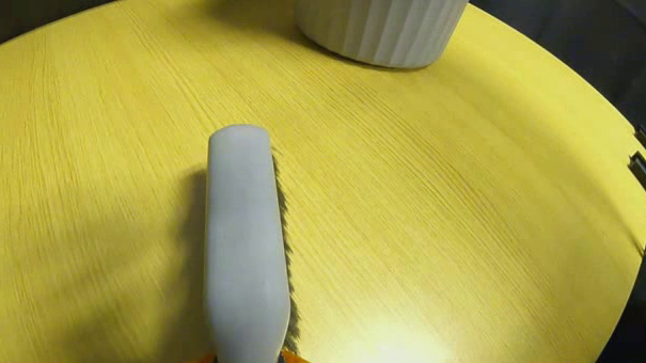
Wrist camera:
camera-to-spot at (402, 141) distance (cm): 21.4
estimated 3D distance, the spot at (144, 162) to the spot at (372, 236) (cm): 12.8
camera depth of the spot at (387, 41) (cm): 23.3
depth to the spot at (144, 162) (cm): 16.5
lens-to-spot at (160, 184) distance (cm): 16.0
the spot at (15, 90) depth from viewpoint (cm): 17.6
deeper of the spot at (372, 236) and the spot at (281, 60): spot at (281, 60)
